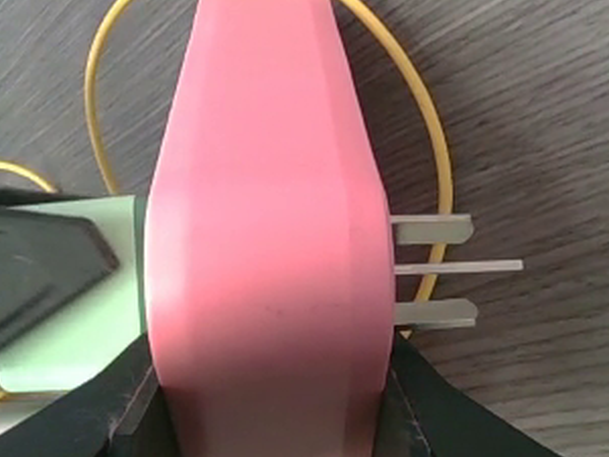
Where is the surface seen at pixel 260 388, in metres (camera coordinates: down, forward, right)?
(0.021, 0.102, -0.006)

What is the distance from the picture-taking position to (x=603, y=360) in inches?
6.23

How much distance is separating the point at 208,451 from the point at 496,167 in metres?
0.10

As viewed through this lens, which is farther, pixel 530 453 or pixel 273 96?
pixel 273 96

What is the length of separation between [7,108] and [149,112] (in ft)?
0.40

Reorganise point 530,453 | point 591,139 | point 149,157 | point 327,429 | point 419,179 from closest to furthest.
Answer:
point 530,453 < point 327,429 < point 591,139 < point 419,179 < point 149,157

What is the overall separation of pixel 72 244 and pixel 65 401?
0.07 m

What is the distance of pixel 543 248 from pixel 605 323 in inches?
0.79

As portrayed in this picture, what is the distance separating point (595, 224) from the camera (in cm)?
16.0

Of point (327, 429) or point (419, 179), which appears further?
point (419, 179)

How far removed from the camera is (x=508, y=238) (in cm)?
17.4

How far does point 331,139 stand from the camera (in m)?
0.11

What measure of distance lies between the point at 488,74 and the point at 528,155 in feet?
0.07

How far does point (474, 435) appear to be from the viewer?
8.9cm

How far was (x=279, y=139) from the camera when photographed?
111 mm

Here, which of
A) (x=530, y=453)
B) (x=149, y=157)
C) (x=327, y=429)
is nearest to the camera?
(x=530, y=453)

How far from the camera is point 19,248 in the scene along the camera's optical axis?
0.519 feet

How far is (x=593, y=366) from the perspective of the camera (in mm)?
160

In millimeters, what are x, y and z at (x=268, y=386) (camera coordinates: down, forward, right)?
(20, 102, -5)

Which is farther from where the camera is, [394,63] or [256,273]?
[394,63]

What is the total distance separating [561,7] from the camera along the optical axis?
16.5cm

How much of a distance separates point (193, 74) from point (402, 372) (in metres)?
0.06

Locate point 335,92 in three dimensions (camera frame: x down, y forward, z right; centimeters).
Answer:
(-2.1, 12.6, 0.5)
